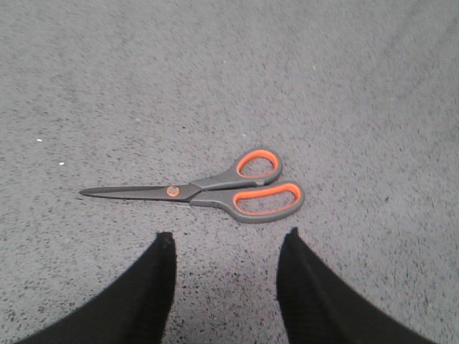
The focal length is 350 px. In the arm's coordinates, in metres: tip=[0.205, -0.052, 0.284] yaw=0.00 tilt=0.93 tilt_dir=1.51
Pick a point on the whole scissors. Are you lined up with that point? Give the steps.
Whole scissors: pixel (216, 190)
Spot straight below the gripper: (200, 330)
Offset right in the image ≈ 0.008 m
Offset up in the image ≈ 0.115 m
Image right, in the arm's axes = (cos(yaw), sin(yaw)) = (cos(0.00), sin(0.00)) = (1.000, 0.000)
Image up, in the arm's axes = (-sin(yaw), cos(yaw)) = (0.000, 1.000)
Move = offset right × image right + offset up × image up = 0.008 × (1.000, 0.000) + 0.115 × (0.000, 1.000) = (0.008, 0.115) m
New position = tip + move = (0.205, -0.052) + (0.008, 0.115) = (0.213, 0.063) m
Length of the move = √(0.008² + 0.115²) = 0.115 m
Lined up (within 0.02 m)? 0.115 ≥ 0.02, so no
